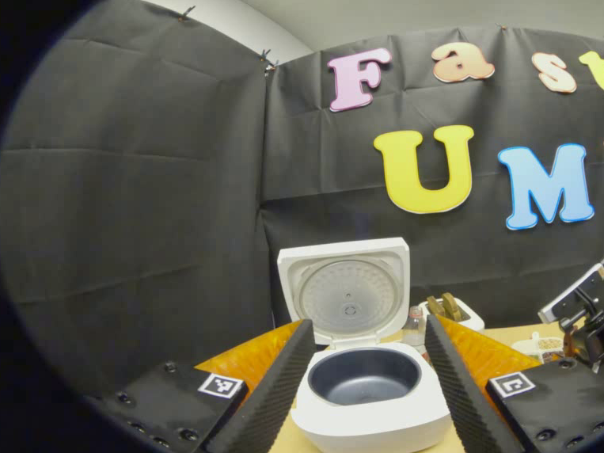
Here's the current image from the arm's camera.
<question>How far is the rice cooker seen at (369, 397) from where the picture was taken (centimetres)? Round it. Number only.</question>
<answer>42</answer>
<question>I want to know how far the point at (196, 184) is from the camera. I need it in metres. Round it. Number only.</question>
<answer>0.86</answer>
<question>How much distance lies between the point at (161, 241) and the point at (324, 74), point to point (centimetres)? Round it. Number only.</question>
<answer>100</answer>
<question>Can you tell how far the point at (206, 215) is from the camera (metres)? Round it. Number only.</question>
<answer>0.89</answer>
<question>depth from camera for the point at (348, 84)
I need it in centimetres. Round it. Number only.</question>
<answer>90</answer>
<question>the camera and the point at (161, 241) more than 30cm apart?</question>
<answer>yes</answer>
